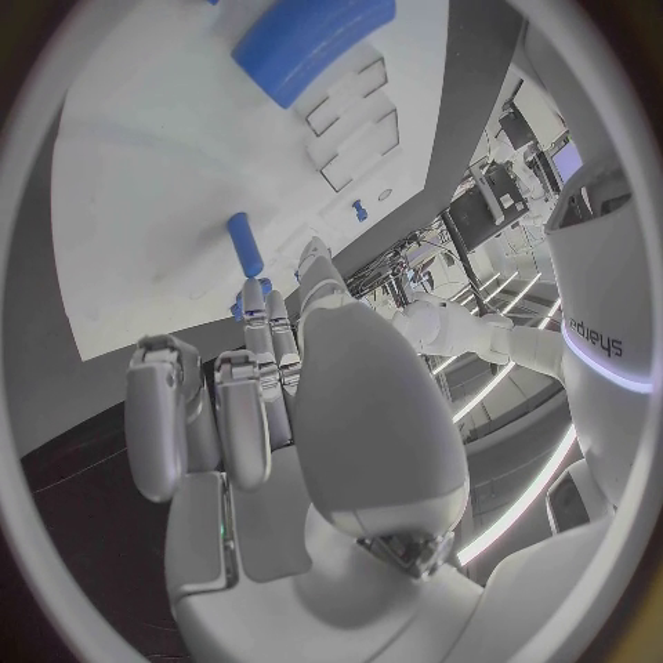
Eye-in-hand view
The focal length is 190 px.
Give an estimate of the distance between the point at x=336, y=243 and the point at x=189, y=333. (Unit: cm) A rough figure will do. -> Roughly 28cm
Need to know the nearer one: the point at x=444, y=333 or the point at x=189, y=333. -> The point at x=189, y=333
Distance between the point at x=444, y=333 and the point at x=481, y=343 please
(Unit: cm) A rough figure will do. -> Roughly 15cm
